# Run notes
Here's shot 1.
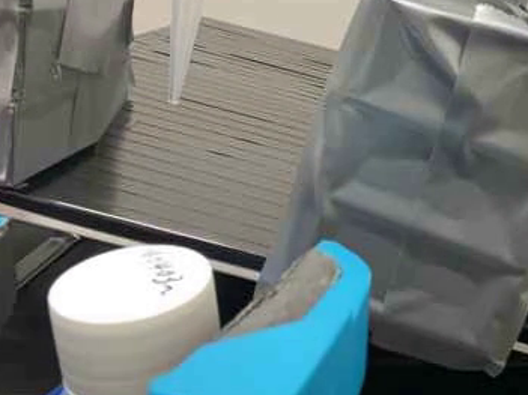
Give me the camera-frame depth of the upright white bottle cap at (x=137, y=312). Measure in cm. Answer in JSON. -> {"answer_cm": 15.8}
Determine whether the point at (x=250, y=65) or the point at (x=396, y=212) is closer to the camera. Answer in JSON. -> {"answer": "point at (x=396, y=212)"}
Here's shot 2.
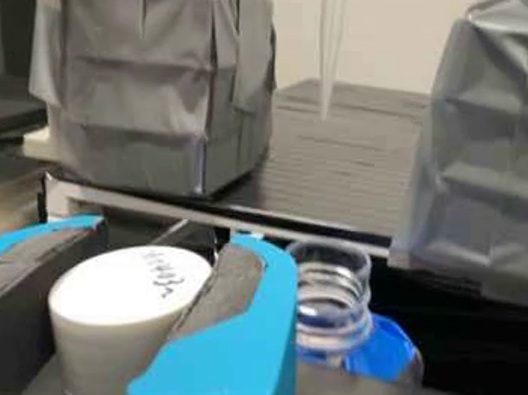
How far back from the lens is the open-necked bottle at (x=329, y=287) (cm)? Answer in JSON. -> {"answer_cm": 25.1}
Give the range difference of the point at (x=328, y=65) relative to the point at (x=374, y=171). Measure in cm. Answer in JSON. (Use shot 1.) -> {"answer_cm": 45.8}
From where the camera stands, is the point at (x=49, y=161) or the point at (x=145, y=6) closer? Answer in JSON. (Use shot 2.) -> {"answer": "point at (x=145, y=6)"}
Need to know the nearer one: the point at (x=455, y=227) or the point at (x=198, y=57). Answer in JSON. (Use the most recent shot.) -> {"answer": "point at (x=455, y=227)"}
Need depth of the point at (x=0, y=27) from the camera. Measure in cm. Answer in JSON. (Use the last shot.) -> {"answer_cm": 120.5}
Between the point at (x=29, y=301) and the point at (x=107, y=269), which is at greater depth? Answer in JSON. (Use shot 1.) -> {"answer": "point at (x=29, y=301)"}
